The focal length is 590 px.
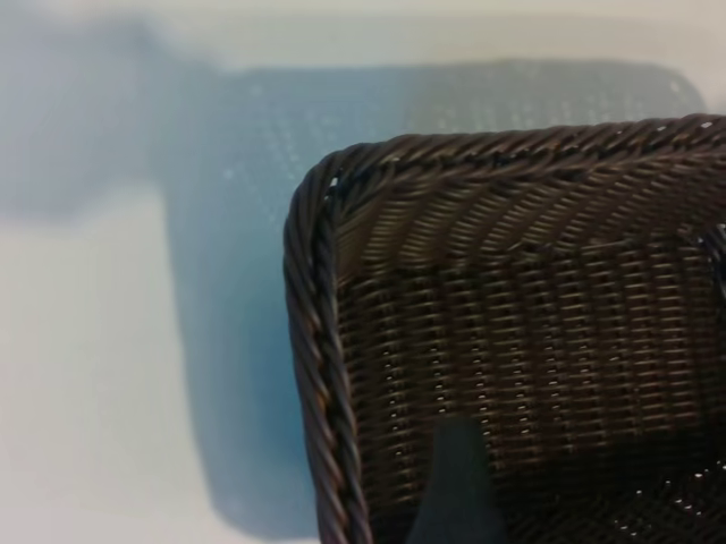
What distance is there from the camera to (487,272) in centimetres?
22.7

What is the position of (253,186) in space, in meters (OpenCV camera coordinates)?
(-0.041, -0.024, 0.208)

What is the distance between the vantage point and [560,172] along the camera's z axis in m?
0.178

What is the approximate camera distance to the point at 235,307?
203mm

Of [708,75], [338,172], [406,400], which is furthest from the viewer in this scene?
[708,75]

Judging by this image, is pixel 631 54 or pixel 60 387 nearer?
pixel 60 387

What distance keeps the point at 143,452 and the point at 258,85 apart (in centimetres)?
13.0

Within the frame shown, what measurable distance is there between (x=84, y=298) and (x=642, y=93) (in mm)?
252

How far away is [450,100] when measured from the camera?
0.785 ft

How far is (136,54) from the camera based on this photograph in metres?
0.198

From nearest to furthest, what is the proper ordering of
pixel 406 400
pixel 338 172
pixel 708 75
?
pixel 338 172
pixel 406 400
pixel 708 75

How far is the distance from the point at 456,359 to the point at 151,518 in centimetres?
11.6

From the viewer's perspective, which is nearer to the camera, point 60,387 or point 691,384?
point 60,387

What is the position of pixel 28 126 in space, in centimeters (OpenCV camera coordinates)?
(-10.7, -4.1, 18.6)

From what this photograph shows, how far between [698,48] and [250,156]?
23.3cm

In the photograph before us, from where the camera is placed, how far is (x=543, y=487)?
0.230 metres

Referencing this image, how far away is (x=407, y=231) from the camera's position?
0.199 metres

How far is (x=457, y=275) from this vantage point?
0.734 feet

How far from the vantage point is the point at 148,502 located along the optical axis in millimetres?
188

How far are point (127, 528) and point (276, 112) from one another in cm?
14.6

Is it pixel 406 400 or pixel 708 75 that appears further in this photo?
pixel 708 75

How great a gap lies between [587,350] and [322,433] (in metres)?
0.139

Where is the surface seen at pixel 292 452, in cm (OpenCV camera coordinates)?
(-2.7, 6.9, 20.6)
